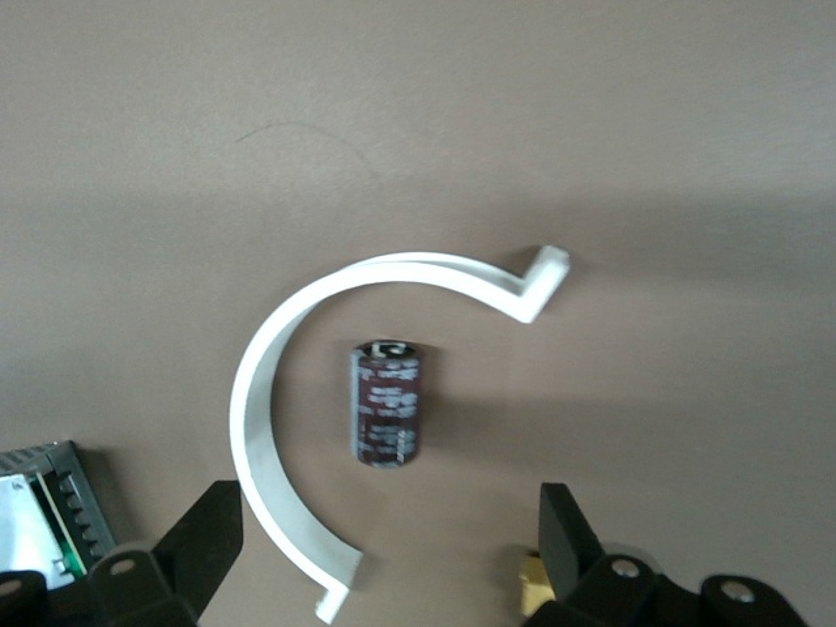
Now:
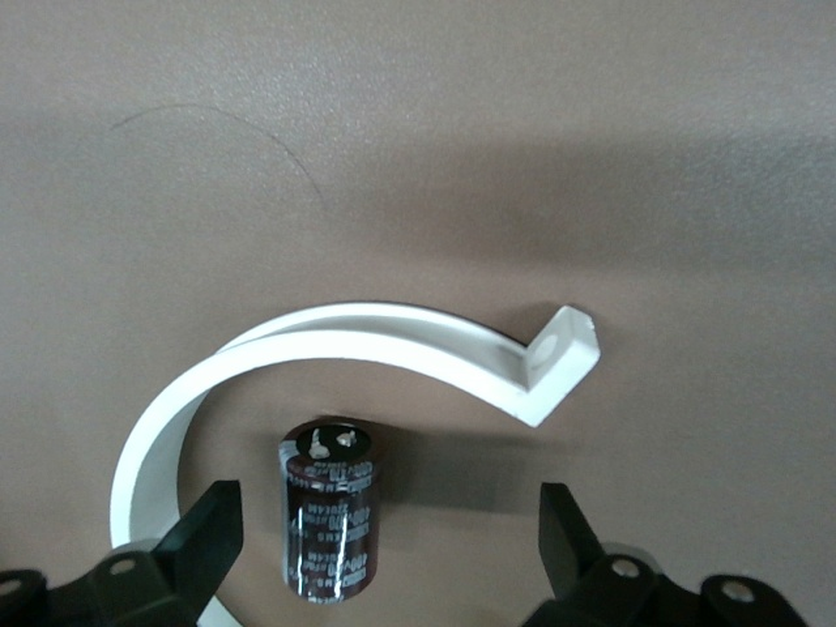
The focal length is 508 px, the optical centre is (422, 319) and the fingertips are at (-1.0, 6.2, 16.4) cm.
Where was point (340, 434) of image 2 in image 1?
[393, 347]
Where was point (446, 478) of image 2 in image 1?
[469, 383]
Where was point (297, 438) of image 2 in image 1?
[363, 348]
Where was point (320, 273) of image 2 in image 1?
[377, 234]
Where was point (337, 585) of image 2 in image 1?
[393, 452]
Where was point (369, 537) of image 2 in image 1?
[416, 419]
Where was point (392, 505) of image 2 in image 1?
[432, 407]
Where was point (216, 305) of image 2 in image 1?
[303, 261]
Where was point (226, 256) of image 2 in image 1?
[311, 226]
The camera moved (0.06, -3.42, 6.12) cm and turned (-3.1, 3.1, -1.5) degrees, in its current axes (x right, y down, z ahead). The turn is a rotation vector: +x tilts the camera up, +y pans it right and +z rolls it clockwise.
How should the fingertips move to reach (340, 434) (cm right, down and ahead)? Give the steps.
Same point in image 1: (393, 347)
Lens distortion: small
Corrected for the turn = (393, 347) rotated by (3.1, -3.1, 1.5) degrees = (365, 318)
Shift in y = 318 - 434 = -116 px
Pixels from centre = 318 - 319 = -1 px
Depth = (focal length * move down - pixels from centre * move ahead) / shift = (508 * (-3.42) - (-1) * 6.12) / (-116) = (-1737.36 - (-6.12)) / (-116) = -1731.24 / (-116) = 14.9 cm
Right of the camera = (x - centre x) * depth / focal length = (340 - 422) * 14.9 / 508 = -2.4 cm
Down from the camera = (y - centre y) * depth / focal length = (434 - 319) * 14.9 / 508 = 3.4 cm
Offset = (right, down, depth) - fingertips = (-2.4, 3.4, 14.9) - (-1.0, 6.2, 16.4) = (-1.4, -2.8, -1.5) cm
If I closed now, would that point be between the fingertips? no
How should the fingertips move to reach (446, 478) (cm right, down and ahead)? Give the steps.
Same point in image 1: (469, 383)
Lens distortion: small
Corrected for the turn = (469, 383) rotated by (3.1, -3.1, 1.5) degrees = (440, 356)
Shift in y = 356 - 478 = -122 px
Pixels from centre = 356 - 319 = 37 px
Depth = (focal length * move down - pixels from centre * move ahead) / shift = (508 * (-3.42) - 37 * 6.12) / (-122) = (-1737.36 - 226.44) / (-122) = -1963.8 / (-122) = 16.1 cm
Right of the camera = (x - centre x) * depth / focal length = (446 - 422) * 16.1 / 508 = 0.8 cm
Down from the camera = (y - centre y) * depth / focal length = (478 - 319) * 16.1 / 508 = 5.0 cm
Offset = (right, down, depth) - fingertips = (0.8, 5.0, 16.1) - (-1.0, 6.2, 16.4) = (1.8, -1.2, -0.3) cm
If I closed now, would that point be between the fingertips? maybe
